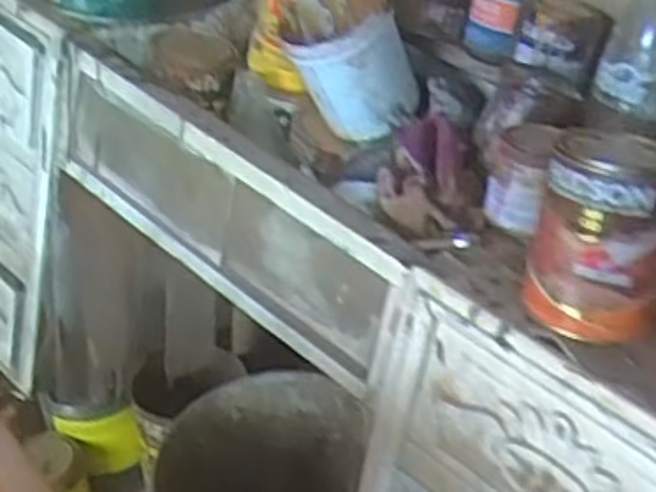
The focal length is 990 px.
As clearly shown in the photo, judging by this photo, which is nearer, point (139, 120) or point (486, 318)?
point (486, 318)

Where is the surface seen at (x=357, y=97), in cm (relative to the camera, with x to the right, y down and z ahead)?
(3.0, -15.0, 99.0)

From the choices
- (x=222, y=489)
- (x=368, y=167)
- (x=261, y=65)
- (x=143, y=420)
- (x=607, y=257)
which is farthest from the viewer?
(x=143, y=420)

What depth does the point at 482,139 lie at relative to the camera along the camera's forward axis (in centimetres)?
93.5

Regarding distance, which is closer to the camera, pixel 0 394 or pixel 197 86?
pixel 197 86

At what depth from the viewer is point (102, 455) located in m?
1.569

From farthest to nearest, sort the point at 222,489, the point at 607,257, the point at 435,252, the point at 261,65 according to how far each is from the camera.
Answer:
the point at 222,489 → the point at 261,65 → the point at 435,252 → the point at 607,257

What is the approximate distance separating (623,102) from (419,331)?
26.4 centimetres

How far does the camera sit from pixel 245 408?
1.320m

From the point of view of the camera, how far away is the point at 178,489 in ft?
4.036

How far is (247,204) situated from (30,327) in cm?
49.6

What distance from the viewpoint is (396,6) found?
111.2 cm

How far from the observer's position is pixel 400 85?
1010 millimetres

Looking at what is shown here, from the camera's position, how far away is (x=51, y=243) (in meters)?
1.241

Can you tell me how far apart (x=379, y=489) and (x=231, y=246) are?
0.927 feet

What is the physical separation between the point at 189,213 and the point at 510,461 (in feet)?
1.413

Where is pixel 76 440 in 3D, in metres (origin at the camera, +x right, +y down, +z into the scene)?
(-0.385, 0.298, 1.539)

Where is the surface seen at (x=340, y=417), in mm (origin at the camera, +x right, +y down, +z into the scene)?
(17, 230, 1335)

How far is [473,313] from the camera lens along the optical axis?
77.2 centimetres

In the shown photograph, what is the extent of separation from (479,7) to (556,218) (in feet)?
1.293

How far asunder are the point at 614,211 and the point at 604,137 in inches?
3.24

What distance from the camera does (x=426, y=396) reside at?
85.7 cm

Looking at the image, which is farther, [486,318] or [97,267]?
[97,267]
